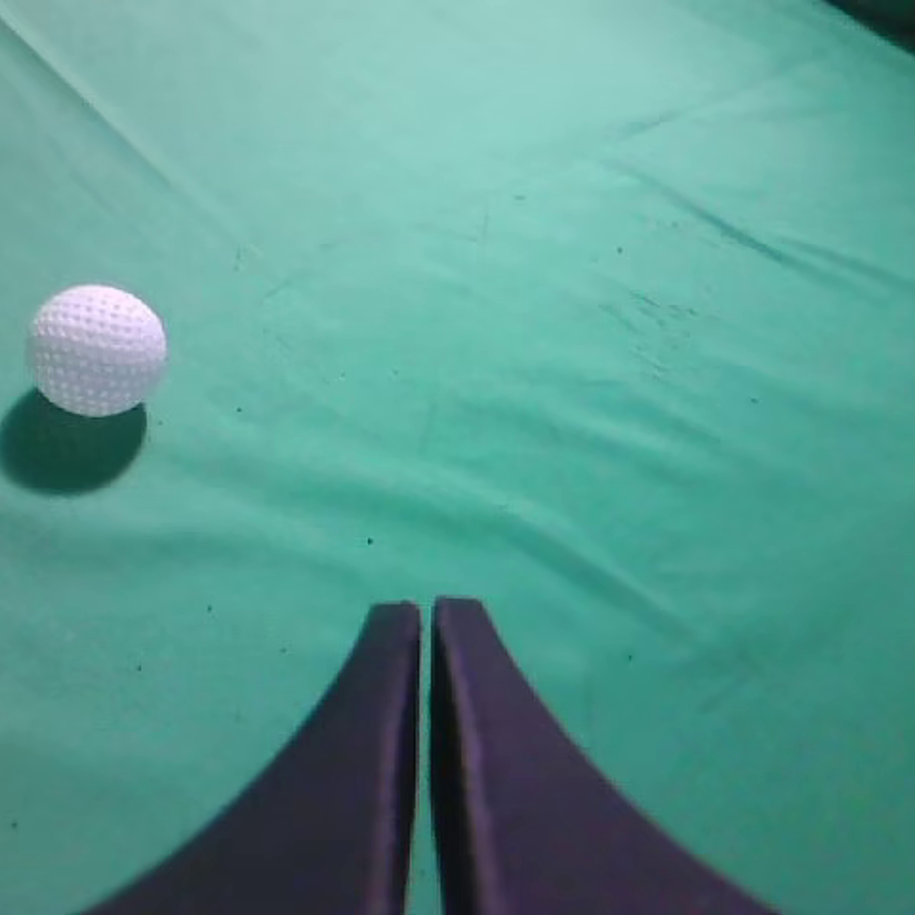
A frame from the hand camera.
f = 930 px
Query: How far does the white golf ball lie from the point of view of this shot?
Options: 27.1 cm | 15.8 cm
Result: 27.1 cm
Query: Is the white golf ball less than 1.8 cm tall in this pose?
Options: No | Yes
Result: No
